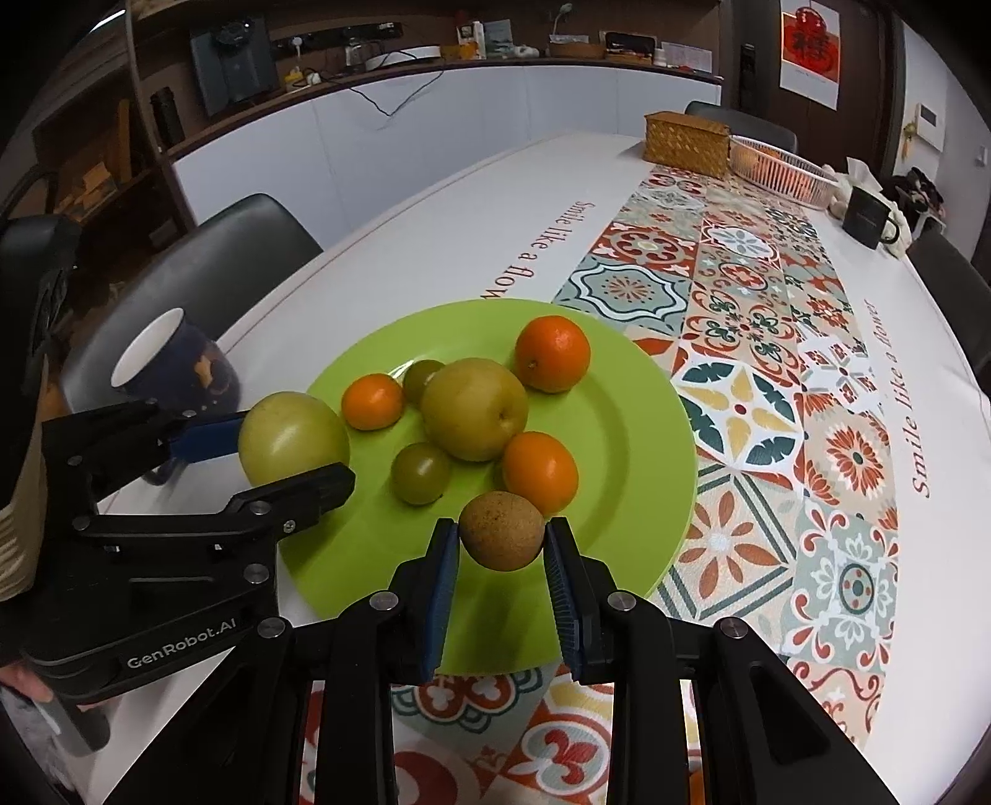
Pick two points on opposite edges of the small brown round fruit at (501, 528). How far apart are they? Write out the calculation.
Actual size ≈ 2.5 cm
Opposite edges: (501, 491), (501, 571)
Size in pixels = 571 - 491 = 80 px
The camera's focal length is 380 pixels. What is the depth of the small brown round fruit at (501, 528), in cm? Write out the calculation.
Depth = focal length · actual size / size in pixels = 380 · 2.5 / 80 = 11.9 cm
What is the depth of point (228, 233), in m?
0.327
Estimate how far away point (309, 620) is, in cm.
15.2
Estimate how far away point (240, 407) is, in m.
0.245
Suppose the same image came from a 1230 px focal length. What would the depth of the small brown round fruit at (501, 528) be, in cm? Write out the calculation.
Depth = focal length · actual size / size in pixels = 1230 · 2.5 / 80 = 38.4 cm
